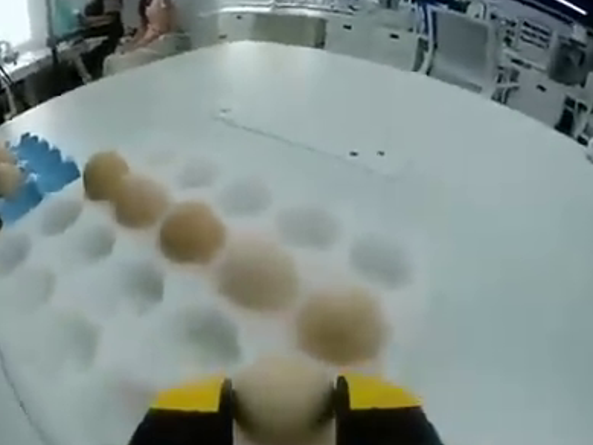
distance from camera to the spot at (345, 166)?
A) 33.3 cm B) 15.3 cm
A
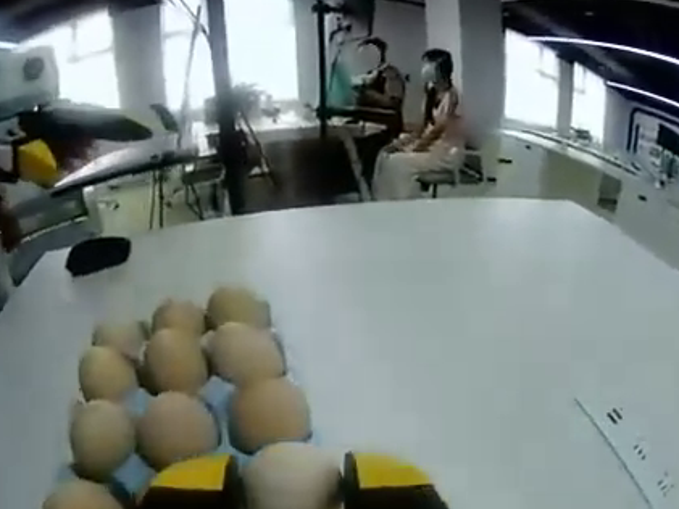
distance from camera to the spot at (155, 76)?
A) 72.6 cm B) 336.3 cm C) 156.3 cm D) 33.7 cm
B
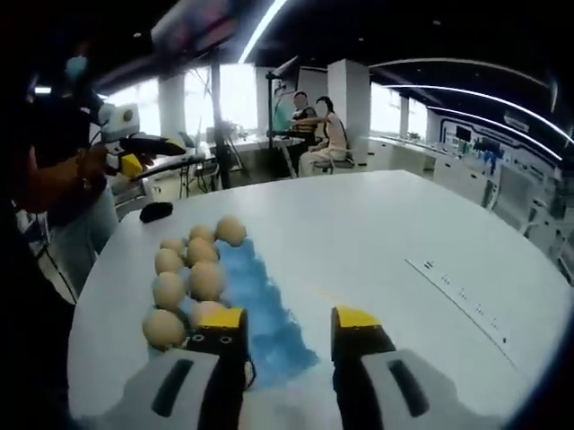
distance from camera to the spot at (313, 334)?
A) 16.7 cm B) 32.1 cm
A
